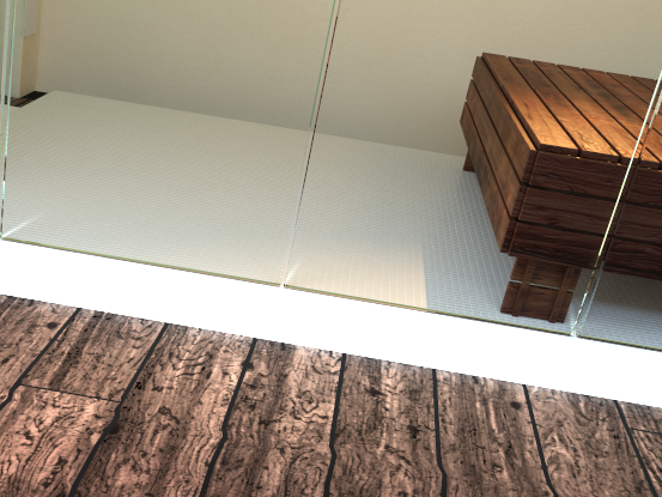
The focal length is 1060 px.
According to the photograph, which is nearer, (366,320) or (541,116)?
(541,116)

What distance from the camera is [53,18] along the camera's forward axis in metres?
2.29

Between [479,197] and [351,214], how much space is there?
0.28m

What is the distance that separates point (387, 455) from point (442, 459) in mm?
112

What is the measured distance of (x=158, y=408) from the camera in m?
2.06

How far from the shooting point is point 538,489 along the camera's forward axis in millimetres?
2020

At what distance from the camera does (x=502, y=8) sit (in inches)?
88.2

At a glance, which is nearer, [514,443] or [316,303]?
[514,443]

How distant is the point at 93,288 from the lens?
2465mm

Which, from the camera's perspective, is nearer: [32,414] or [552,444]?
[32,414]

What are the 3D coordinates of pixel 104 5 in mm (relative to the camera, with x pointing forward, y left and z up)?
(2277, 481, 514)

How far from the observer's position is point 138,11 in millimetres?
2277

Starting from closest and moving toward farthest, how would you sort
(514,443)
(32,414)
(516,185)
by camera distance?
1. (32,414)
2. (514,443)
3. (516,185)

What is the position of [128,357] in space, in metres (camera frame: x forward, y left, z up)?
(2.27, 0.44, -0.24)

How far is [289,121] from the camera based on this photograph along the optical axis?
2334mm

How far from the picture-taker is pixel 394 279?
2.45 meters

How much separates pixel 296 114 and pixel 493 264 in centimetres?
55

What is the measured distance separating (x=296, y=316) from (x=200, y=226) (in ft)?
1.00

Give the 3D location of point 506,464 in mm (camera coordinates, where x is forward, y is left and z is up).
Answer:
(2097, -348, -426)

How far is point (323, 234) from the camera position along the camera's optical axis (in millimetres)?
2416

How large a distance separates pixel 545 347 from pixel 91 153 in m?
1.12

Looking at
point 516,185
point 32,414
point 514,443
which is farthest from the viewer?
point 516,185

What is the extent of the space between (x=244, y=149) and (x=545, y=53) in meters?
0.66
